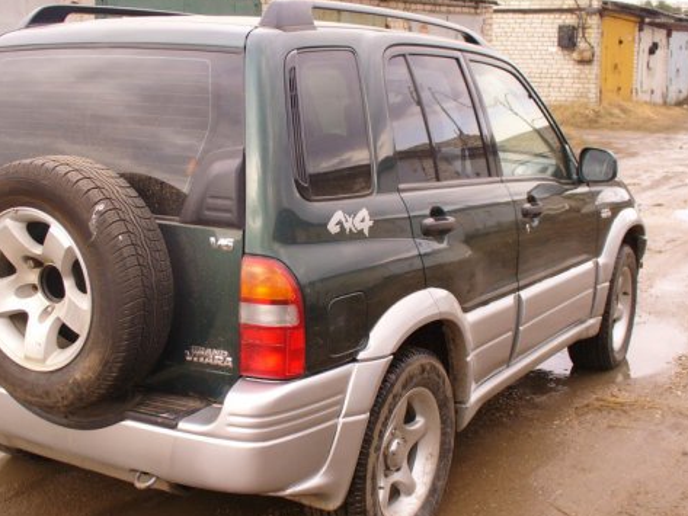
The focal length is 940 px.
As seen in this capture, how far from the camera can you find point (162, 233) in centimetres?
288

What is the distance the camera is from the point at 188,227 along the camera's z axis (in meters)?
2.86

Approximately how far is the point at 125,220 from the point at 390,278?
0.93 meters

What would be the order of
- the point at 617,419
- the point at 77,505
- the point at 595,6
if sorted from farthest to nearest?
the point at 595,6
the point at 617,419
the point at 77,505

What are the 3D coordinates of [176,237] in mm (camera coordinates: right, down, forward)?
(-514, -63, 2871)

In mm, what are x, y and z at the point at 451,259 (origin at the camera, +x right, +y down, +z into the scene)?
(405, 6, 3539)

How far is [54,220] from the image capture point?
2.74 m

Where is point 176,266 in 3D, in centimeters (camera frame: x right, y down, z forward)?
(-51, 3, 287)

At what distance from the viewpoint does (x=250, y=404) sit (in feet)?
8.89

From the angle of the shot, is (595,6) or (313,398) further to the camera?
(595,6)

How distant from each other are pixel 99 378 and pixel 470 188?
178cm

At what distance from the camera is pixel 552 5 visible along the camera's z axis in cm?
2792

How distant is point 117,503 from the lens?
12.3ft

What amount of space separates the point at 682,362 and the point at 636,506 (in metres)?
2.15

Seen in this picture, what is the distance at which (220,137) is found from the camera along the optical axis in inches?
115

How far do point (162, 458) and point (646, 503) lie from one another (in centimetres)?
217

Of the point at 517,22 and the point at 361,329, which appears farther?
the point at 517,22

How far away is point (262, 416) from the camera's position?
107 inches

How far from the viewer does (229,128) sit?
9.53 ft

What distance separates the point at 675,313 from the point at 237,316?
4.97 metres

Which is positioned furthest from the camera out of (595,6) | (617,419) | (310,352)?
(595,6)

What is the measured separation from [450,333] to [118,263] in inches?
57.0

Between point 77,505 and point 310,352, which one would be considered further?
point 77,505
